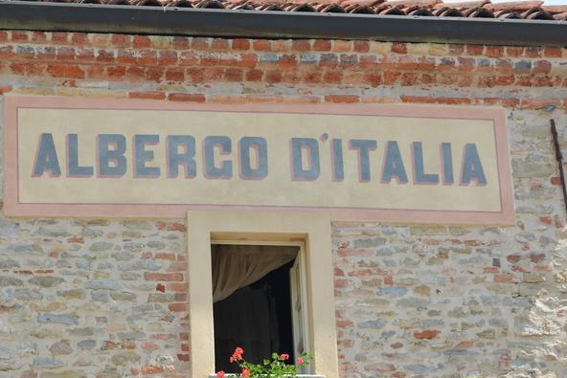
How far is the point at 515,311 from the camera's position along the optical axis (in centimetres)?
1066

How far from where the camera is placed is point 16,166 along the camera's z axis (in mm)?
10453

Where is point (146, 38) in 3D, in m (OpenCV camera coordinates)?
(-0.98, -1.07, 10.77)

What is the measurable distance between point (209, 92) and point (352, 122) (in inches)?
42.0

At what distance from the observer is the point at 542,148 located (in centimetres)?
1122

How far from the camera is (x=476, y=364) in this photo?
34.3 ft

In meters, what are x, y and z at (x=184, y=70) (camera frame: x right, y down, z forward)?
(-0.71, -0.86, 10.90)

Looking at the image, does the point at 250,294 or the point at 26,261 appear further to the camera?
the point at 250,294

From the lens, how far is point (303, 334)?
1057 centimetres

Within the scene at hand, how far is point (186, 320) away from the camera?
1021 centimetres

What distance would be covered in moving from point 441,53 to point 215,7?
66.9 inches

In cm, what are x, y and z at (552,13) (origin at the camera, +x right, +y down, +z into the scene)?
(198, -129, 1133)

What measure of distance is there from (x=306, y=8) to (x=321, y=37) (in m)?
0.24

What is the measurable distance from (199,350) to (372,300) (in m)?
1.29

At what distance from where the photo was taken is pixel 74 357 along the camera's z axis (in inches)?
393

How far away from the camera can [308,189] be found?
10.8 meters

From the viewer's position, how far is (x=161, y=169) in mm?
10662

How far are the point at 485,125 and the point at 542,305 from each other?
4.67 feet

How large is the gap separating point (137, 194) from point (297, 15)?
1729mm
